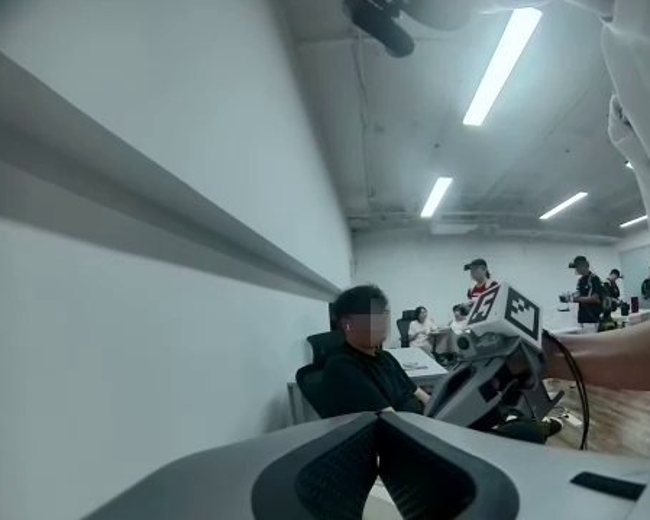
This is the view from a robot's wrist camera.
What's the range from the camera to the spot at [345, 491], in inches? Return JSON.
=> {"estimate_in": 2.3}
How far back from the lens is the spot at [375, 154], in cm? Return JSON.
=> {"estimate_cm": 292.7}
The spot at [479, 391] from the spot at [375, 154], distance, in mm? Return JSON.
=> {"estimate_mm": 3252}
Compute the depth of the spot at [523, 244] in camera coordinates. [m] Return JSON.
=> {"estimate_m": 3.949}
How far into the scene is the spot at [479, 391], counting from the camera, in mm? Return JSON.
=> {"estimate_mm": 142}
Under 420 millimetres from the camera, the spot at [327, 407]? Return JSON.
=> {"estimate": false}
